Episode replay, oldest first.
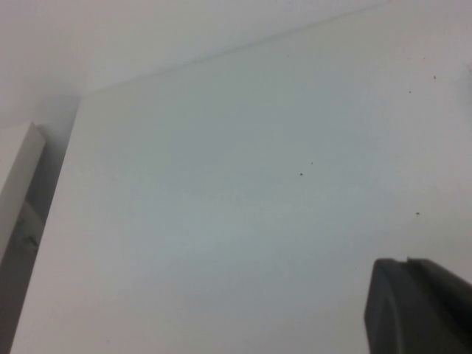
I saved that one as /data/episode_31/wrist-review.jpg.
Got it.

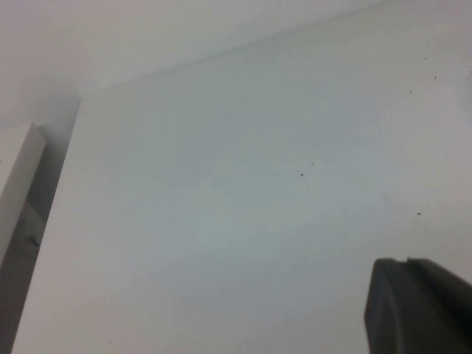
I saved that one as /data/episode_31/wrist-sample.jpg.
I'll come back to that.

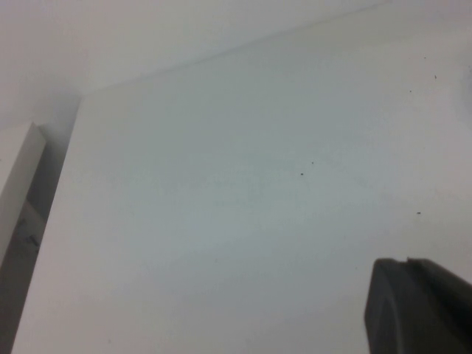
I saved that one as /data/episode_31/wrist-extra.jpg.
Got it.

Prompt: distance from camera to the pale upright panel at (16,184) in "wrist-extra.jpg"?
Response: From the lens, the pale upright panel at (16,184) in "wrist-extra.jpg" is about 569 mm away.

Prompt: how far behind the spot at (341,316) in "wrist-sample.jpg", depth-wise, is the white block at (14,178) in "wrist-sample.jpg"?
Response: The depth of the white block at (14,178) in "wrist-sample.jpg" minus the depth of the spot at (341,316) in "wrist-sample.jpg" comes out to 288 mm.

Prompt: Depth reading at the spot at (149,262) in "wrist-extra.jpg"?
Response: Along the camera's viewing axis, the spot at (149,262) in "wrist-extra.jpg" is 370 mm out.

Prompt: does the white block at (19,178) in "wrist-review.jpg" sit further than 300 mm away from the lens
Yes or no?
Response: yes

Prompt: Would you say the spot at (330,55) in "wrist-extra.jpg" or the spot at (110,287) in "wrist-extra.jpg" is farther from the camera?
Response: Of the spot at (330,55) in "wrist-extra.jpg" and the spot at (110,287) in "wrist-extra.jpg", the one farther from the camera is the spot at (330,55) in "wrist-extra.jpg".

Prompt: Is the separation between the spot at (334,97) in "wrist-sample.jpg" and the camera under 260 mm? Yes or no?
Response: no

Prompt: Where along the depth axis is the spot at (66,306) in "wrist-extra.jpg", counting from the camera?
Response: The picture puts the spot at (66,306) in "wrist-extra.jpg" at a depth of 365 mm.

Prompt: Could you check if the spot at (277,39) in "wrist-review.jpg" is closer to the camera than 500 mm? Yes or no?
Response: no

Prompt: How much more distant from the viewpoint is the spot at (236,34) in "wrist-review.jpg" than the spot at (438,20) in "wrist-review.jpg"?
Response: Measured from the camera, the spot at (236,34) in "wrist-review.jpg" sits behind the spot at (438,20) in "wrist-review.jpg" by 91 mm.

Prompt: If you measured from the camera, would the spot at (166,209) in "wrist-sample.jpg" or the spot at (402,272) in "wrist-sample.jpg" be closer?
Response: Comparing the spot at (166,209) in "wrist-sample.jpg" with the spot at (402,272) in "wrist-sample.jpg", the nearer to the camera is the spot at (402,272) in "wrist-sample.jpg".

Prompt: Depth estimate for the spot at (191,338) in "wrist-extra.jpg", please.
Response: The camera is separated from the spot at (191,338) in "wrist-extra.jpg" by 306 mm.

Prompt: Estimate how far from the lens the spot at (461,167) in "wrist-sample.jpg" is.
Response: The estimated depth of the spot at (461,167) in "wrist-sample.jpg" from the camera is 341 mm.

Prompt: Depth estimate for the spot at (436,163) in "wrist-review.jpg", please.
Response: The range from the camera to the spot at (436,163) in "wrist-review.jpg" is 351 mm.

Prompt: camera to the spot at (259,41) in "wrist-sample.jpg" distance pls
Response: The camera's distance to the spot at (259,41) in "wrist-sample.jpg" comes out to 612 mm.

